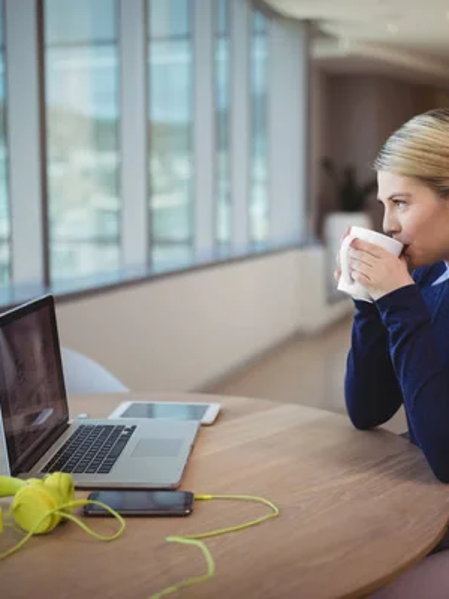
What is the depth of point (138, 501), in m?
1.257
